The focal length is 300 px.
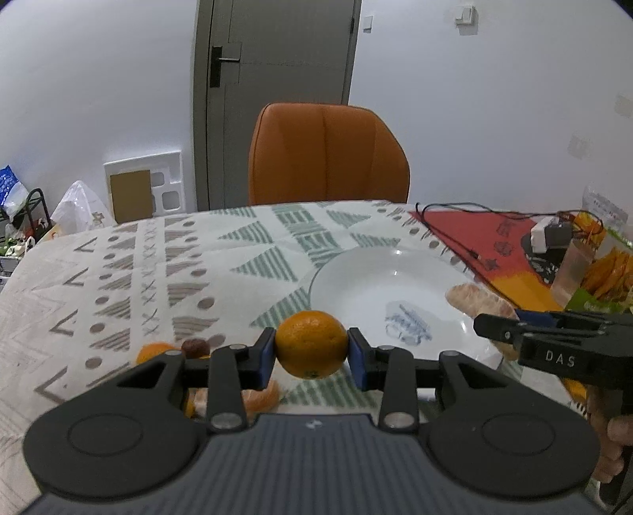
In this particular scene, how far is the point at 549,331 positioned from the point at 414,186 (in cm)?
119.0

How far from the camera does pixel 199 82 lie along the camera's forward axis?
1240 mm

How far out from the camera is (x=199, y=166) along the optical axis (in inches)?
59.48

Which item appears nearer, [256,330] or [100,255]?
[256,330]

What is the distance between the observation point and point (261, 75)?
1.333m

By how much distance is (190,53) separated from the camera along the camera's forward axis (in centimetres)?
112.3

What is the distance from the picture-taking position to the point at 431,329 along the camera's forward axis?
0.295m

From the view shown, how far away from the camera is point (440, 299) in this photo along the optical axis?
325 millimetres

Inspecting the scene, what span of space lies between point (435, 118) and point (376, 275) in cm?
98.8

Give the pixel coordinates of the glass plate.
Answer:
(356,285)

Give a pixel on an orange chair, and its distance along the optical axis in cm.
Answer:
(326, 155), 77.2 cm

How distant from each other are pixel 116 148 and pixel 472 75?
1710 millimetres

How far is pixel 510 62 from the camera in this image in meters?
0.605

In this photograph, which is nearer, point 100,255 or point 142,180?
point 100,255

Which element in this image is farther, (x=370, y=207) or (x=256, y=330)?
(x=370, y=207)

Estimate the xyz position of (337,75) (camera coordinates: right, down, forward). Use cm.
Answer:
(13.9, -110.6, 146.6)

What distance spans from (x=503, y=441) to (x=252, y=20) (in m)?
1.739

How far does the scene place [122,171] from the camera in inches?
51.47

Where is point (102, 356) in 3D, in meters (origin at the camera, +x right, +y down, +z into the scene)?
(-0.200, 0.087, 0.215)
